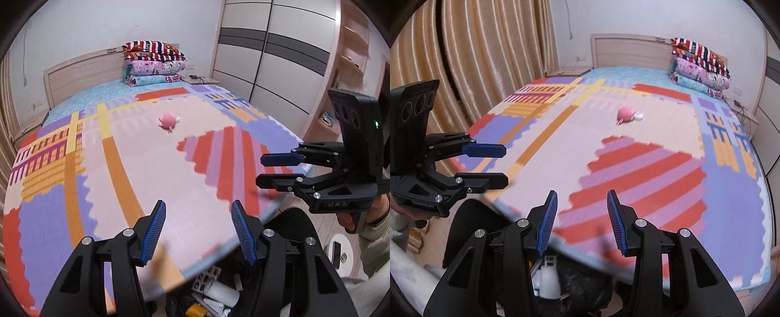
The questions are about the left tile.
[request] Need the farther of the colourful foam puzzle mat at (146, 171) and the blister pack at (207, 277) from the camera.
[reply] The blister pack.
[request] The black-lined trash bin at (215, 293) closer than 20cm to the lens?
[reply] No.
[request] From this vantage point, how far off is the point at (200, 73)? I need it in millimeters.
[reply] Approx. 2041mm.
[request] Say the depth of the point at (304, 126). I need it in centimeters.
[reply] Approx. 130cm.
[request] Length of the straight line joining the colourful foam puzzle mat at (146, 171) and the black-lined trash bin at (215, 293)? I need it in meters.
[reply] Approx. 0.36m.
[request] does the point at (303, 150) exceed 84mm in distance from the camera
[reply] Yes.
